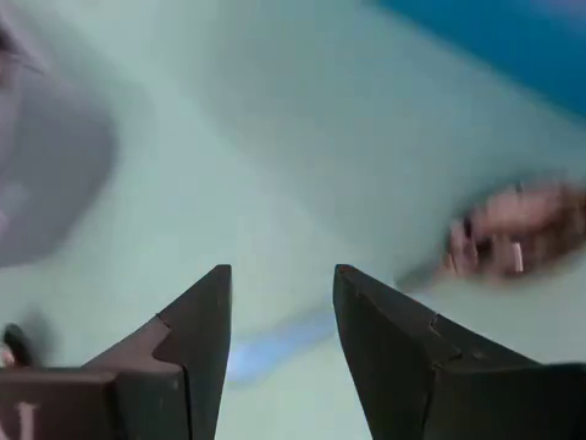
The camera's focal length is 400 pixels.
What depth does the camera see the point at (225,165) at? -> 20.9 cm from the camera.
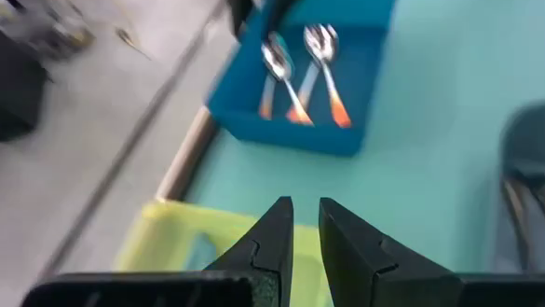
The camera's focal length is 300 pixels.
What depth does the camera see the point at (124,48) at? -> 220.9 cm from the camera.
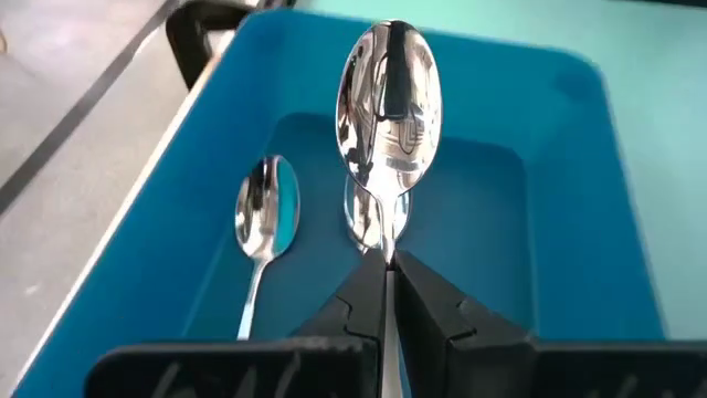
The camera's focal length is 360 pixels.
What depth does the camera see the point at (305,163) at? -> 22.0 cm from the camera.
